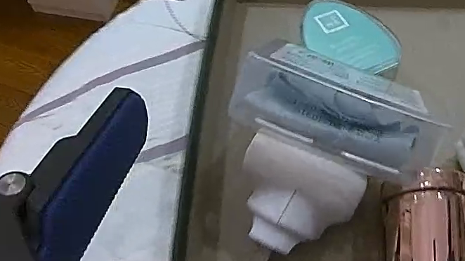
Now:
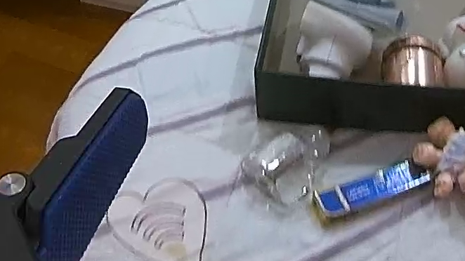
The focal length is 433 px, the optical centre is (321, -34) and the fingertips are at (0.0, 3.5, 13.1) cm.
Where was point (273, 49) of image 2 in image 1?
[206, 187]
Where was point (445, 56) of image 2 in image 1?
out of view
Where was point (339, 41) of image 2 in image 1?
[307, 196]
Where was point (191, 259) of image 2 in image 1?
out of view
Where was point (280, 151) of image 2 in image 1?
out of view
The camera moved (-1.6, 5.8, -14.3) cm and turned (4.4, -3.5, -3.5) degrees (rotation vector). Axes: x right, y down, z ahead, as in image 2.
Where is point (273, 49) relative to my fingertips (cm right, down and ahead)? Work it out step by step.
In image 1: (206, 187)
Lens distortion: too large to triangulate
Estimated depth ≈ 33.4 cm
Right of the camera = (x - centre x) × depth / focal length = (273 - 321) × 33.4 / 433 = -3.7 cm
Down from the camera = (y - centre y) × depth / focal length = (49 - (-34)) × 33.4 / 433 = 6.4 cm
Offset = (right, down, depth) - fingertips = (-3.7, 6.4, 33.4) - (0.0, 3.5, 13.1) = (-3.7, 2.9, 20.3) cm
Would the fingertips close on that exact spot? no
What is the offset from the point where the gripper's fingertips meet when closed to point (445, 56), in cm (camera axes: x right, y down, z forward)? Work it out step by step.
In image 1: out of view, so can't triangulate
Estimated depth ≈ 32.7 cm
Right of the camera ≈ 9.8 cm
Down from the camera ≈ 7.1 cm
Offset = (right, down, depth) - fingertips = (9.8, 7.1, 32.7) - (0.0, 3.5, 13.1) = (9.8, 3.6, 19.6) cm
Would the fingertips close on that exact spot? no
